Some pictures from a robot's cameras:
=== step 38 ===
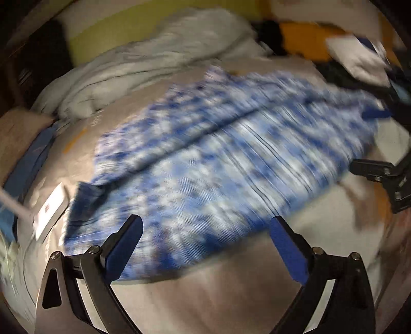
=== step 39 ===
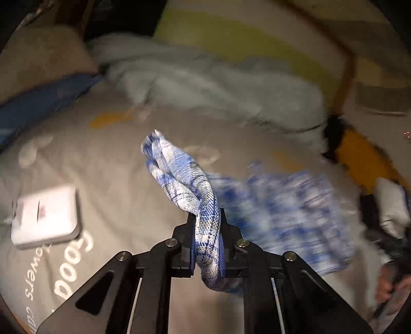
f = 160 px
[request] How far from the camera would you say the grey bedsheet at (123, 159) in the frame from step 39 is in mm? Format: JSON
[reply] {"value_mm": 276}
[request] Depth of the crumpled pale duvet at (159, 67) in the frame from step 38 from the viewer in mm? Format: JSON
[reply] {"value_mm": 557}
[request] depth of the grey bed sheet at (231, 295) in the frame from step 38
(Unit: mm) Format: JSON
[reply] {"value_mm": 118}
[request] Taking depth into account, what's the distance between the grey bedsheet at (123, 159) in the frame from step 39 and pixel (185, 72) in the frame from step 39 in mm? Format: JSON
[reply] {"value_mm": 419}
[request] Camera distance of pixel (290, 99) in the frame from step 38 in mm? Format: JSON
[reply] {"value_mm": 236}
